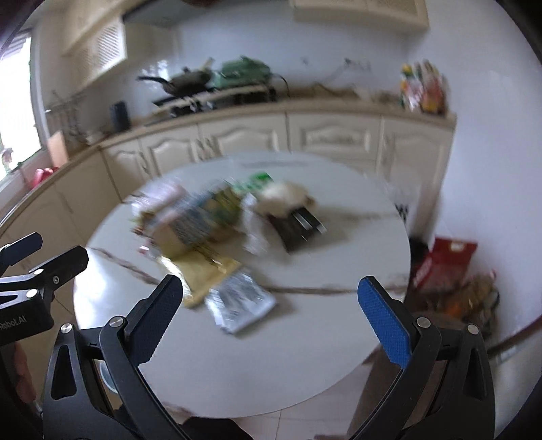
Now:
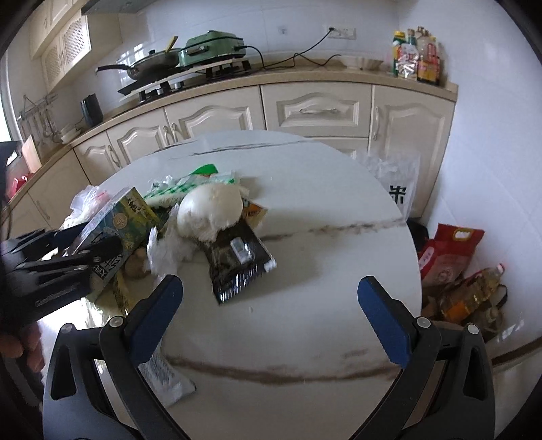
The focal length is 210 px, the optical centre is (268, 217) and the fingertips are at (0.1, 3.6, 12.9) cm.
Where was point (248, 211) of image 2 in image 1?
[304, 201]
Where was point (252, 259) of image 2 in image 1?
[311, 226]
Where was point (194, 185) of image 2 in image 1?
[257, 185]
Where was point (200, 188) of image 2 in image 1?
[277, 184]
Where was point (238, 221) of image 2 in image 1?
[301, 207]
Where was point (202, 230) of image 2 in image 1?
[280, 208]
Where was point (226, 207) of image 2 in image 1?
[296, 195]
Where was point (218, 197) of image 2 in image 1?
[290, 189]
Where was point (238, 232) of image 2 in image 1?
[300, 213]
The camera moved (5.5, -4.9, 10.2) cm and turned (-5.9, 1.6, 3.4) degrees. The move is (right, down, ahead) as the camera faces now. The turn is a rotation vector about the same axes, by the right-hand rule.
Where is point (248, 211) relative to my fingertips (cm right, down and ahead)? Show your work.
Match in image 1: (304, 201)
Lens distortion: small
Without the rotation = (304, 201) rotated by (5.9, -1.6, -3.4) degrees = (297, 177)
Shift in x = 297 - 248 = 49 px
Pixels from centre = 297 - 268 = 29 px
Depth = (focal length × move right - pixels from centre × move ahead) / shift = (210 × 5.5 - 29 × 10.2) / 49 = (1155 - 295.8) / 49 = 859.2 / 49 = 17.5 cm
Right of the camera = (x - centre x) × depth / focal length = (248 - 268) × 17.5 / 210 = -1.7 cm
Down from the camera = (y - centre y) × depth / focal length = (211 - 217) × 17.5 / 210 = -0.5 cm
Offset = (right, down, depth) - fingertips = (-1.7, -0.5, 17.5) - (0.1, 3.6, 12.9) = (-1.8, -4.1, 4.6) cm
Between the fingers? no
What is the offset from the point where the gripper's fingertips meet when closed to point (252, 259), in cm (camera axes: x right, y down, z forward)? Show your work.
Match in image 1: (311, 226)
Lens distortion: small
Without the rotation = (311, 226) rotated by (5.9, -1.6, -3.4) degrees = (305, 202)
Shift in y = 202 - 259 = -57 px
Pixels from centre = 202 - 217 = -15 px
Depth = (focal length × move down - pixels from centre × move ahead) / shift = (210 × (-4.9) - (-15) × 10.2) / (-57) = (-1029 - (-153)) / (-57) = -876 / (-57) = 15.4 cm
Right of the camera = (x - centre x) × depth / focal length = (252 - 268) × 15.4 / 210 = -1.2 cm
Down from the camera = (y - centre y) × depth / focal length = (259 - 217) × 15.4 / 210 = 3.1 cm
Offset = (right, down, depth) - fingertips = (-1.2, 3.1, 15.4) - (0.1, 3.6, 12.9) = (-1.3, -0.5, 2.5) cm
Between the fingers? no
